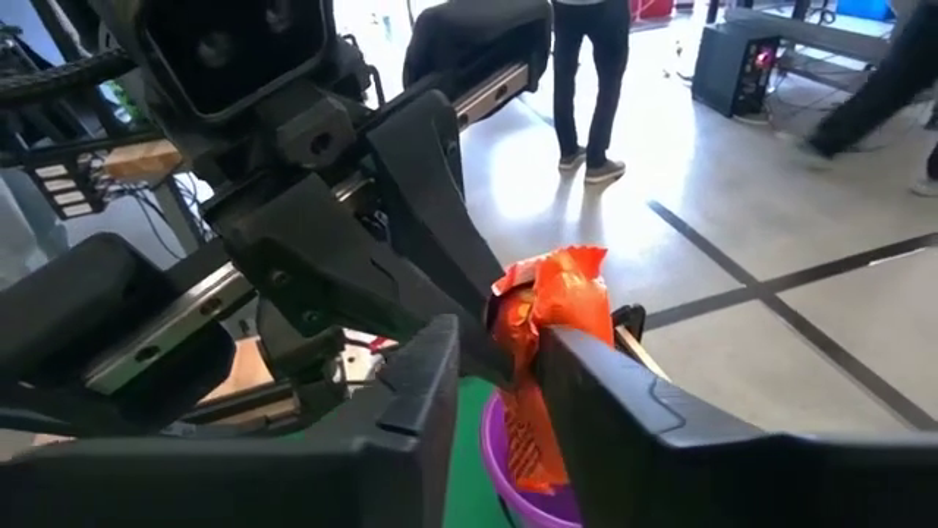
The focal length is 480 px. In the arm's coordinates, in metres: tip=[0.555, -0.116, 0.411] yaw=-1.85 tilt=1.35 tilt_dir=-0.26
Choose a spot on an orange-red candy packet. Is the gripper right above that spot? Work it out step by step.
Orange-red candy packet: at (550, 299)
Where the gripper would land: (514, 367)
Offset right in the picture ≈ 0.009 m
Offset up in the picture ≈ 0.002 m
Picture right, in the arm's axes = (cos(yaw), sin(yaw)) = (cos(-1.85), sin(-1.85)) = (-0.276, -0.961)
Picture up, in the arm's axes = (-sin(yaw), cos(yaw)) = (0.961, -0.276)
Move = offset right · picture right + offset up · picture up = 0.009 · (-0.276, -0.961) + 0.002 · (0.961, -0.276) = (-0.001, -0.009) m
Goal = tip + move = (0.555, -0.116) + (-0.001, -0.009) = (0.554, -0.125) m
Distance to move = √((-0.001)² + (-0.009)²) = 0.009 m
Lined up (within 0.02 m)? 0.009 < 0.02, so yes
